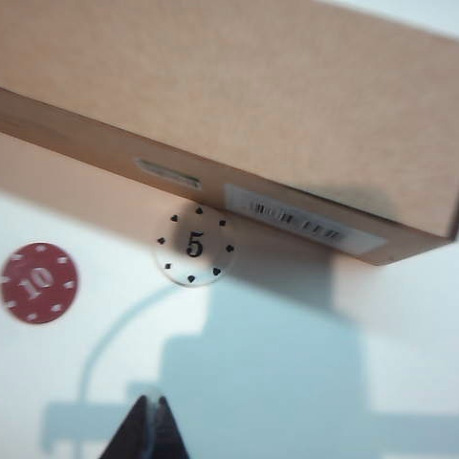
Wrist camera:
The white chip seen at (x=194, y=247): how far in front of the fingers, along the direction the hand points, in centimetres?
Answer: I'd say 10.6 centimetres.
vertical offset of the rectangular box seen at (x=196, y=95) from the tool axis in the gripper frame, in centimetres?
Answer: Move the gripper 4.5 centimetres up.
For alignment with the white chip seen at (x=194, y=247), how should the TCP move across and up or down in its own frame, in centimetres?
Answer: The gripper should go 0.7 centimetres right and 3.2 centimetres down.
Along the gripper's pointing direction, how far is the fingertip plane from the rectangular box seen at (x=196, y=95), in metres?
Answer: Estimated 0.082 metres.
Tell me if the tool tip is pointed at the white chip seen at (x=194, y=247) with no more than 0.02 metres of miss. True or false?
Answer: False.
